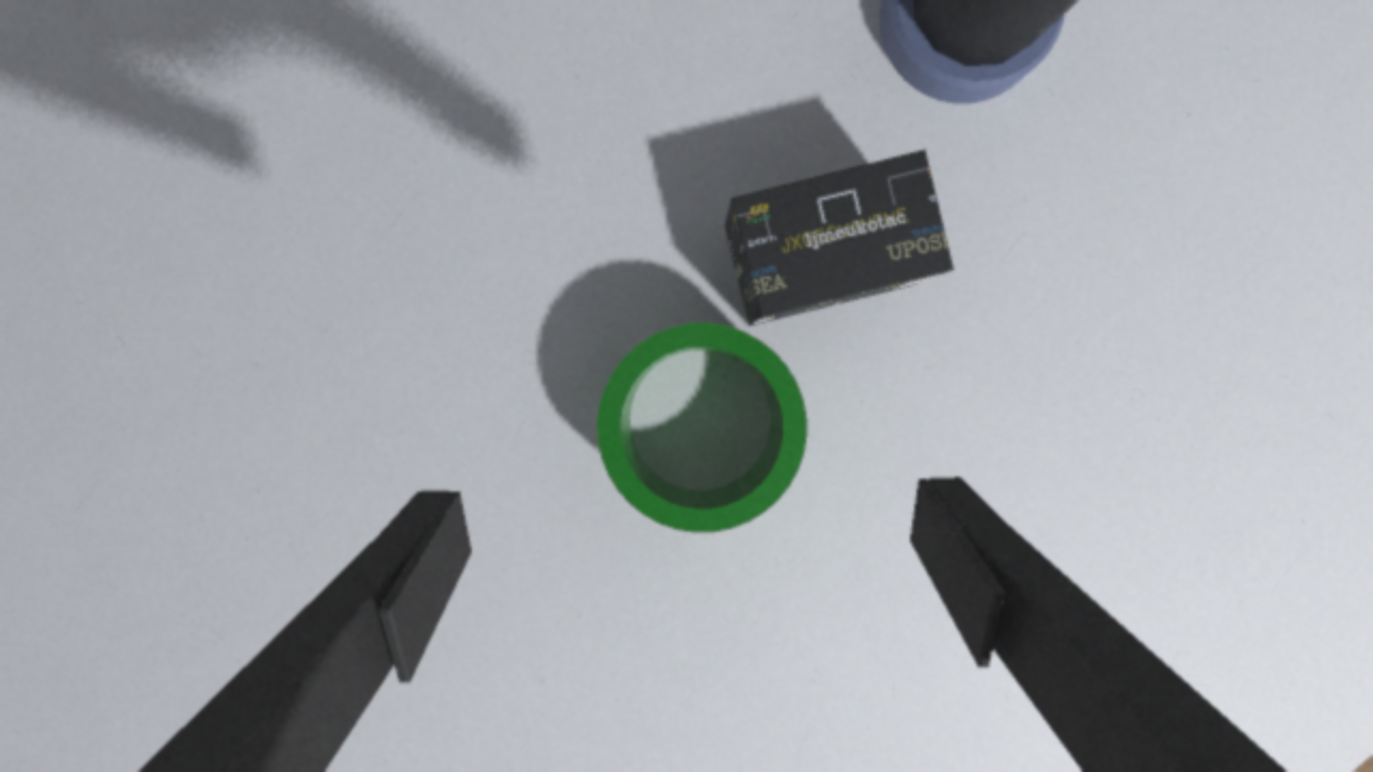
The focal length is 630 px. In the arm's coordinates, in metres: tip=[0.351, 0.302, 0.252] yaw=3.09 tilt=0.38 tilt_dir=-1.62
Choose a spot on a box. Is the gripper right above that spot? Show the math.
Box: at (837, 236)
Spot straight below the gripper: (688, 435)
Offset right in the picture ≈ 0.069 m
Offset up in the picture ≈ 0.093 m
Picture right, in the arm's axes = (cos(yaw), sin(yaw)) = (cos(3.09), sin(3.09)) = (-0.999, 0.052)
Picture up, in the arm's axes = (-sin(yaw), cos(yaw)) = (-0.052, -0.999)
Move = offset right × picture right + offset up × picture up = 0.069 × (-0.999, 0.052) + 0.093 × (-0.052, -0.999) = (-0.074, -0.089) m
Target = tip + move = (0.351, 0.302) + (-0.074, -0.089) = (0.277, 0.213) m
Distance to move = √((-0.074)² + (-0.089)²) = 0.116 m
Lined up (within 0.02 m)? 0.116 ≥ 0.02, so no
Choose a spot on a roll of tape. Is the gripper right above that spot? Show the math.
Roll of tape: at (724, 498)
Spot straight below the gripper: (688, 435)
Offset right in the picture ≈ 0.017 m
Offset up in the picture ≈ -0.029 m
Picture right, in the arm's axes = (cos(yaw), sin(yaw)) = (cos(3.09), sin(3.09)) = (-0.999, 0.052)
Picture up, in the arm's axes = (-sin(yaw), cos(yaw)) = (-0.052, -0.999)
Move = offset right × picture right + offset up × picture up = 0.017 × (-0.999, 0.052) + (-0.029) × (-0.052, -0.999) = (-0.015, 0.030) m
Target = tip + move = (0.351, 0.302) + (-0.015, 0.030) = (0.336, 0.332) m
Distance to move = √((-0.015)² + 0.030²) = 0.034 m
Lined up (within 0.02 m)? 0.034 ≥ 0.02, so no
